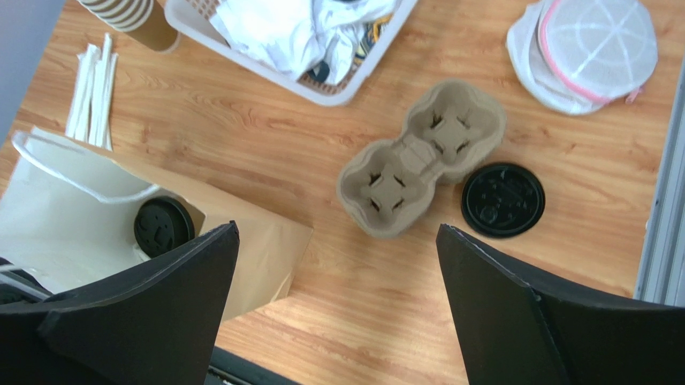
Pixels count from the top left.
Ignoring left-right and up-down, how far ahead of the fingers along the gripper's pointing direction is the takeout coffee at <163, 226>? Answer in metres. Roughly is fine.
I'd say 0.16 metres.
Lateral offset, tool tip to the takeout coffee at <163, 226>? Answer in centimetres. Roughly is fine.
Looks like 22 centimetres to the left.
